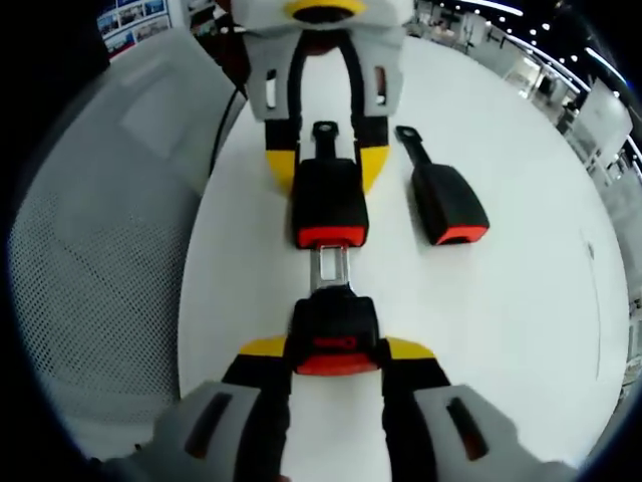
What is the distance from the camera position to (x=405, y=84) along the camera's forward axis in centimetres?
29.4

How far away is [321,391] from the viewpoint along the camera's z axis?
0.114 m

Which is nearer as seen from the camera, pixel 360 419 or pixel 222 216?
pixel 360 419

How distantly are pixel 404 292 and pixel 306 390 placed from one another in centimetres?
9.5

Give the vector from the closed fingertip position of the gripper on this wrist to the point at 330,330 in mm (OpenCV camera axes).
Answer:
(-2, -16, -16)

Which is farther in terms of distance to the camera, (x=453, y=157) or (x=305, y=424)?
(x=453, y=157)

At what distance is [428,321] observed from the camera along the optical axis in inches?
5.16

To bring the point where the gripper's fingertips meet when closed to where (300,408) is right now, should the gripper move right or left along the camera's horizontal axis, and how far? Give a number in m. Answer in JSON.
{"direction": "left", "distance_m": 0.022}

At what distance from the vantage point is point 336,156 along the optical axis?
195 millimetres

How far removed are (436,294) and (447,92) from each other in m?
0.422

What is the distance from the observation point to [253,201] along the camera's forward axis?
173 mm

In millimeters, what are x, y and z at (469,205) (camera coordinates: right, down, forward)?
(110, -32, 136)

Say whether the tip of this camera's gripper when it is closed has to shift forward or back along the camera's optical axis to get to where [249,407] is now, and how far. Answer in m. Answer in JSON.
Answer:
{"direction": "back", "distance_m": 0.078}

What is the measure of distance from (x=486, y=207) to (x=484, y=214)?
60mm

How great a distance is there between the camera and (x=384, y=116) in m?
0.115

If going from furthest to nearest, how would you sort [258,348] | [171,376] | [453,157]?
[453,157] > [171,376] > [258,348]

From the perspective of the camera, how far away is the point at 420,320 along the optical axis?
13.1 centimetres

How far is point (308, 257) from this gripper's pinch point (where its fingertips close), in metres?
0.062

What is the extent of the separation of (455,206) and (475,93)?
0.499 m

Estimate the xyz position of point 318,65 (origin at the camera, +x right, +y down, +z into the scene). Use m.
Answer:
(-0.020, -0.390, 0.335)

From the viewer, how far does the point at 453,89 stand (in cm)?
31.6

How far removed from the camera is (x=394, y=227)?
0.162 m

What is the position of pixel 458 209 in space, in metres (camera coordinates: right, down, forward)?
(0.097, -0.027, 0.134)

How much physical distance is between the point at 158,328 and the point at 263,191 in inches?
6.08

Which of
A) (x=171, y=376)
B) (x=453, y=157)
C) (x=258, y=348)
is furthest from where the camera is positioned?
(x=453, y=157)

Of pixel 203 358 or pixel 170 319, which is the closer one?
pixel 203 358

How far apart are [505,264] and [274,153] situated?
21.9 cm
